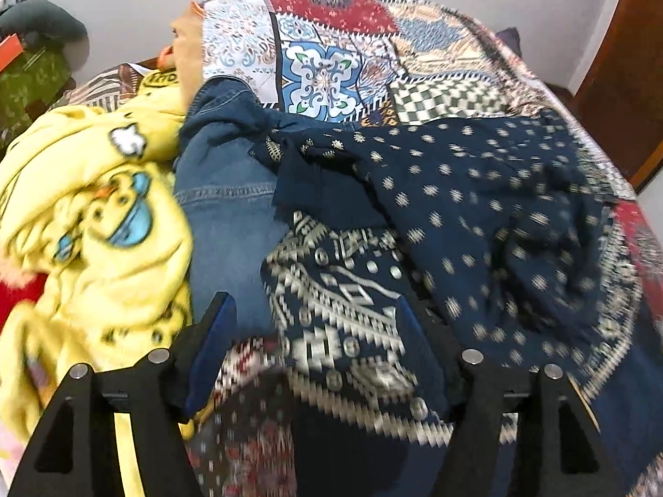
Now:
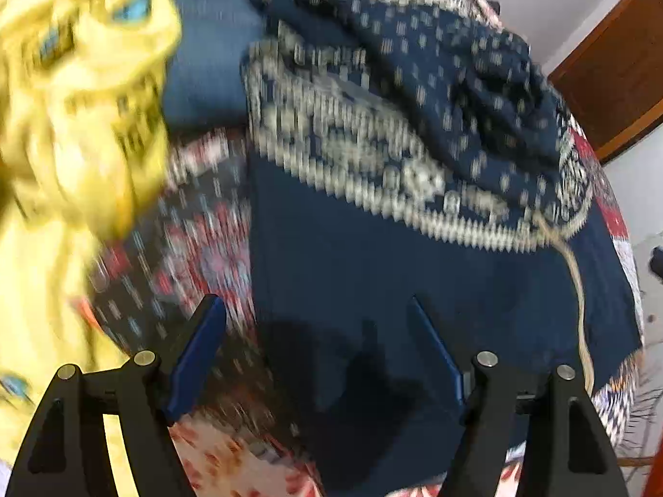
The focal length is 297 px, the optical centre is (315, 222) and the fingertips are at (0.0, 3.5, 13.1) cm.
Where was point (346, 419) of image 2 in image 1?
out of view
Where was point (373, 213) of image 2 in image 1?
[401, 439]
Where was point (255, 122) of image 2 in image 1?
[286, 352]
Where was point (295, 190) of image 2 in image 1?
[329, 431]
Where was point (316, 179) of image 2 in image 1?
[348, 416]
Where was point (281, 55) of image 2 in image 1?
[302, 256]
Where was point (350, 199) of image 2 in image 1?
[379, 431]
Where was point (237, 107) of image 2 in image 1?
[265, 326]
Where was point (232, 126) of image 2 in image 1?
[267, 339]
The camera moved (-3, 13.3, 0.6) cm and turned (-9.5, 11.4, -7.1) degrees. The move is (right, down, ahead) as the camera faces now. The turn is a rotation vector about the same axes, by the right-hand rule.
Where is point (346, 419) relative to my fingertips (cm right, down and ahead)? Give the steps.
Match in image 1: out of view, so can't triangulate
Estimated depth ≈ 13.0 cm
Right of the camera ≈ 1.6 cm
Down from the camera ≈ 10.3 cm
Offset = (right, down, depth) - fingertips = (1.6, 10.3, 13.0) - (0.0, 3.5, 13.1) = (1.6, 6.8, -0.1) cm
Between the fingers? no
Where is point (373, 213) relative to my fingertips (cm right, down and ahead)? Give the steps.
Match in image 1: (401, 439)
Lens distortion: too large to triangulate
Estimated depth ≈ 18.2 cm
Right of the camera = (x - centre x) · depth / focal length = (373 - 315) · 18.2 / 297 = 3.6 cm
Down from the camera = (y - centre y) · depth / focal length = (213 - 222) · 18.2 / 297 = -0.6 cm
Offset = (right, down, depth) - fingertips = (3.6, -0.6, 18.2) - (0.0, 3.5, 13.1) = (3.6, -4.1, 5.1) cm
Between the fingers? no
